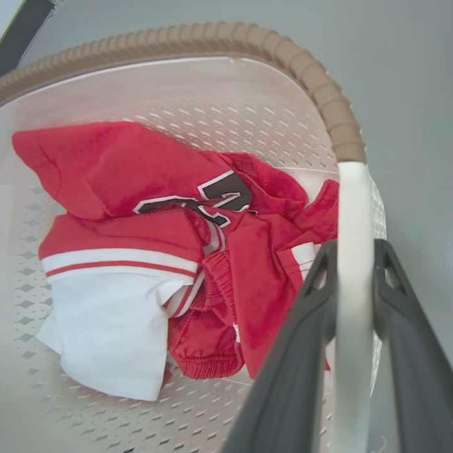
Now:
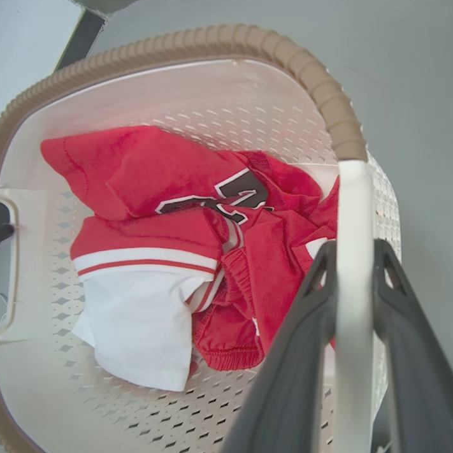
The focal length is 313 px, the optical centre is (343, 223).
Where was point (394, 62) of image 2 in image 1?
hidden
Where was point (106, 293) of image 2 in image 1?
moved
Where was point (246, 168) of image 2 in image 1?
moved
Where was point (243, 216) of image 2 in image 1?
moved
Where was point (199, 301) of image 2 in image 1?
moved
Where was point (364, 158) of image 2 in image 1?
moved
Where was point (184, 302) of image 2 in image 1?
moved
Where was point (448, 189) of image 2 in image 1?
hidden
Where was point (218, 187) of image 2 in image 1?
moved
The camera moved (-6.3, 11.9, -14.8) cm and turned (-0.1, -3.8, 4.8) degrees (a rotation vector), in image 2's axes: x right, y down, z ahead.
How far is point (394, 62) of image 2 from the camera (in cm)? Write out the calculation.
In image 1: hidden, so can't triangulate
Depth ≈ 41.8 cm
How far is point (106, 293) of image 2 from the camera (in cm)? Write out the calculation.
In image 1: it moved, so can't triangulate
Depth ≈ 21.9 cm
